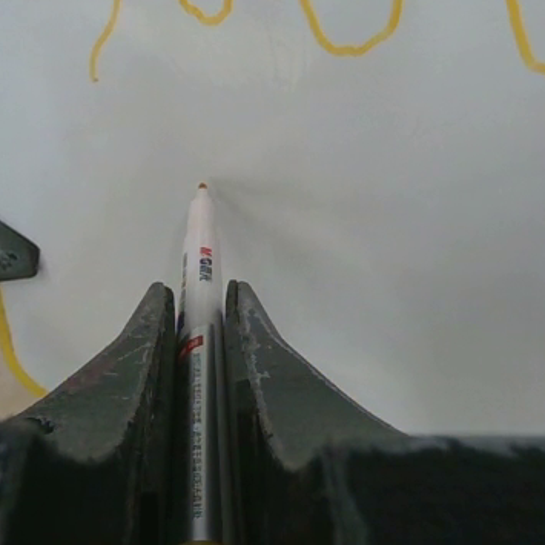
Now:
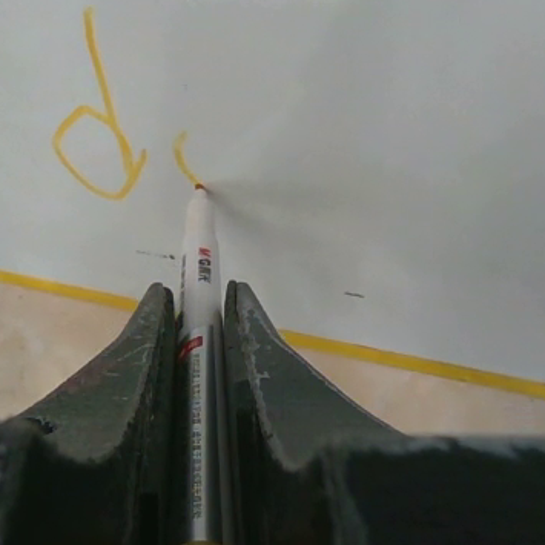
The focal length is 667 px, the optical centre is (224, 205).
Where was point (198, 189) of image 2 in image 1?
moved
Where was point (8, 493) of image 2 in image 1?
on the gripper
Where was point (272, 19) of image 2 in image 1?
[380, 212]
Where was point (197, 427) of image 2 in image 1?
on the gripper
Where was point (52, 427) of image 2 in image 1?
on the gripper
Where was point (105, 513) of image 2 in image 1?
on the gripper
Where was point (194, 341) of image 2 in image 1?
on the gripper
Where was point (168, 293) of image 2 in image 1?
on the gripper
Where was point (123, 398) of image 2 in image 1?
on the gripper
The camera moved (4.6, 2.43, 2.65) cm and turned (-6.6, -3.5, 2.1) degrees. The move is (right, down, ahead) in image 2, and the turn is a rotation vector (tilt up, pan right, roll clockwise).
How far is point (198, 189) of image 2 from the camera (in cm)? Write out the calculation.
Same point in image 1: it moved, so can't triangulate
Depth by eye: about 20.6 cm
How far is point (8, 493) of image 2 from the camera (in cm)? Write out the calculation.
Same point in image 1: it moves with the camera, so can't triangulate
Depth by eye: about 4.0 cm
